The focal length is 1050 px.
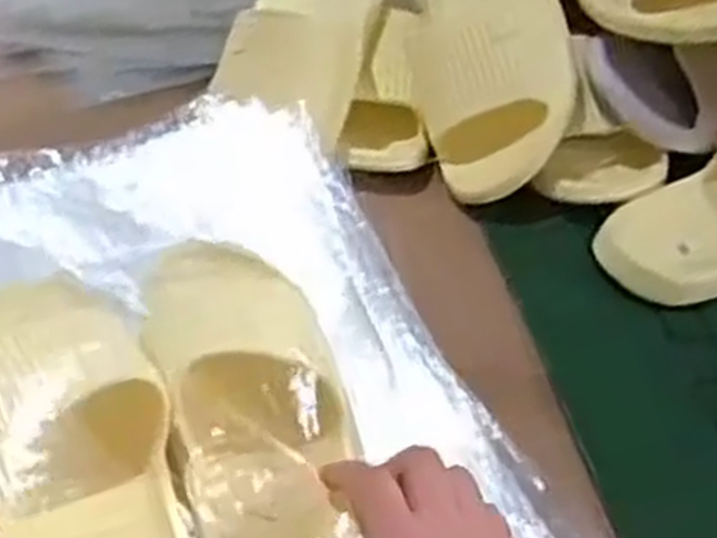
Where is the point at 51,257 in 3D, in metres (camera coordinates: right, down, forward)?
(-0.184, -0.007, 0.619)

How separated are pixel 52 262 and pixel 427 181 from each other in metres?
0.29

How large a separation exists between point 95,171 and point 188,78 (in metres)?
0.16

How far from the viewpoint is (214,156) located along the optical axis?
2.253ft

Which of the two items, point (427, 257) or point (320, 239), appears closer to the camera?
point (320, 239)

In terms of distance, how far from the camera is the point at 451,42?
76.7 centimetres

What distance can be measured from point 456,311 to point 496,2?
0.22 m

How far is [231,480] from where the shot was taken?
51.1 cm

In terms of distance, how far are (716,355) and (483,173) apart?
0.20m

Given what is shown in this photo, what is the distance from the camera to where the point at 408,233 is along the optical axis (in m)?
0.77

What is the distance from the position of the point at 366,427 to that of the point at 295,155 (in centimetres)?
20.8

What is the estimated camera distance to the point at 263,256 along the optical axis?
637mm

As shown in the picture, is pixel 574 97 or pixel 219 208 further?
pixel 574 97

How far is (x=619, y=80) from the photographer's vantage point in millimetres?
760

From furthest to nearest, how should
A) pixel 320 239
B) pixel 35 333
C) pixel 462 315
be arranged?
1. pixel 462 315
2. pixel 320 239
3. pixel 35 333

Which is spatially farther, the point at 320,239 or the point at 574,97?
the point at 574,97

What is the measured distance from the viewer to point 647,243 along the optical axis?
0.72 metres

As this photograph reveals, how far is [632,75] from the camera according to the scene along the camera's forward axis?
29.90 inches

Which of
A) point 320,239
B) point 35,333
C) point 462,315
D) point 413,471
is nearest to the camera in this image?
point 413,471

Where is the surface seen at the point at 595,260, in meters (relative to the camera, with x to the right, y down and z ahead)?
(0.157, -0.004, 0.724)

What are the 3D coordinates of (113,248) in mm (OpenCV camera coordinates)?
(-147, -12, 626)

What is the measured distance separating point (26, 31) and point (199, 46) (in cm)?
14.0

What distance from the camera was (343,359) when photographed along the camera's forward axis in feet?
1.94
